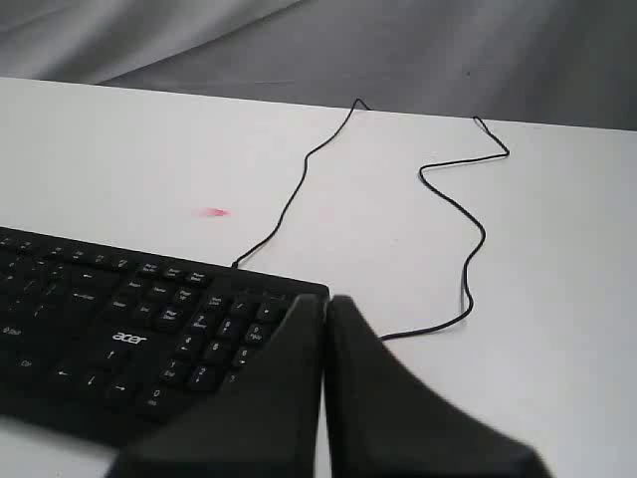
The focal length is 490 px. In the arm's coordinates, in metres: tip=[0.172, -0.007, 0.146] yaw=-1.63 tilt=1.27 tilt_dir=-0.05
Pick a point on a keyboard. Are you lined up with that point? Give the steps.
Keyboard: at (129, 318)
Where the gripper would land if it went straight down: below the image
Error right in the image ~ -0.126 m
Error up in the image ~ 0.145 m
Image right, in the arm's axes = (cos(yaw), sin(yaw)) = (cos(-1.63), sin(-1.63)) = (-0.059, -0.998)
Image up, in the arm's axes = (-sin(yaw), cos(yaw)) = (0.998, -0.059)
Move = error right * image right + error up * image up = -0.126 * (-0.059, -0.998) + 0.145 * (0.998, -0.059) = (0.152, 0.117) m
New position = tip + move = (0.172, -0.007) + (0.152, 0.117) = (0.324, 0.110) m
Distance to move = sqrt(0.152**2 + 0.117**2) = 0.192 m
Lined up (within 0.02 m)? 0.192 >= 0.02, so no
